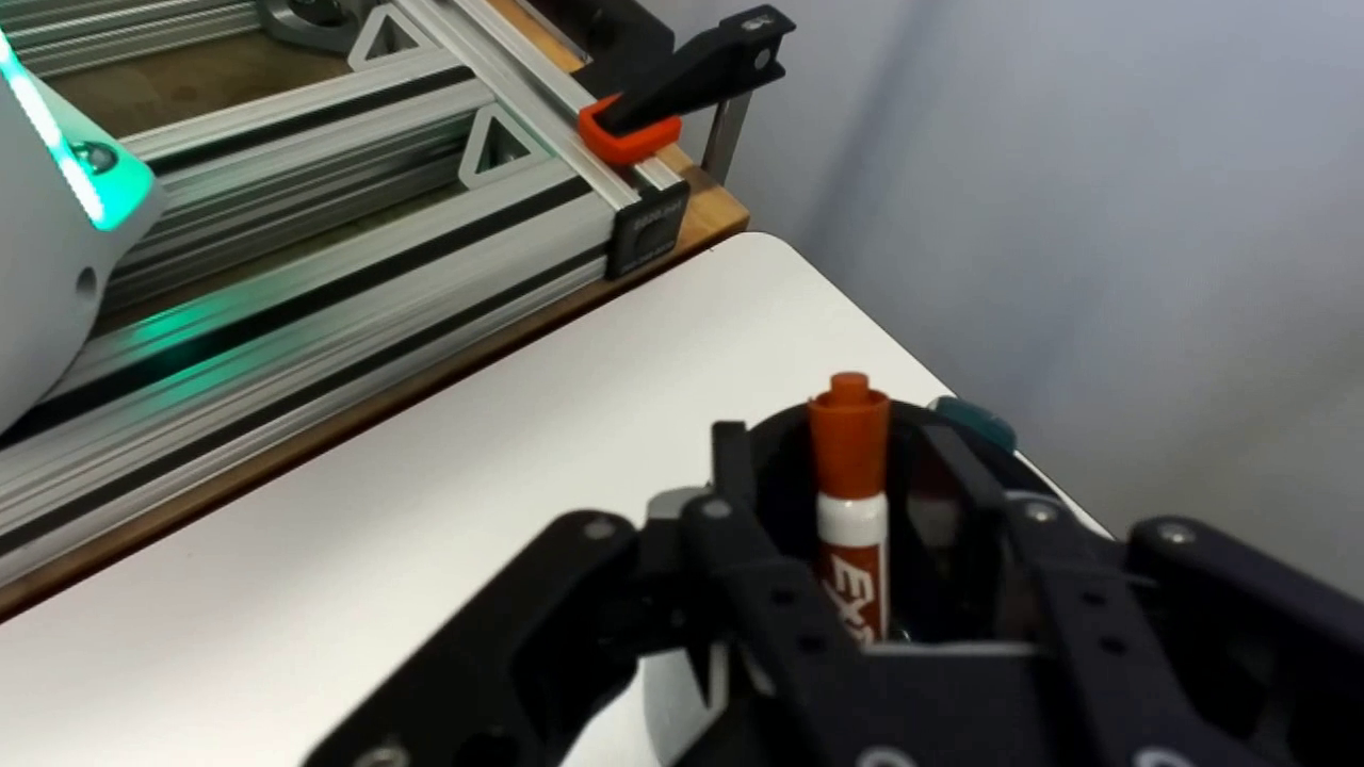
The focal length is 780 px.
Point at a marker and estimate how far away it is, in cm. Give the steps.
Location: (849, 411)
Endpoints: (816, 508), (888, 508)
Span in the image = 888 − 816 = 72 px
Real span ≈ 1.6 cm
Depth = focal length × real span / span in the image = 780 × 1.6 / 72 = 17.3 cm
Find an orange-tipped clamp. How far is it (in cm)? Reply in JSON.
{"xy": [632, 147], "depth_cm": 30.1}
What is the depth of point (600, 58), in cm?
35.4
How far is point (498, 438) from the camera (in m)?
0.271
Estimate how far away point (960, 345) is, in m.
1.059
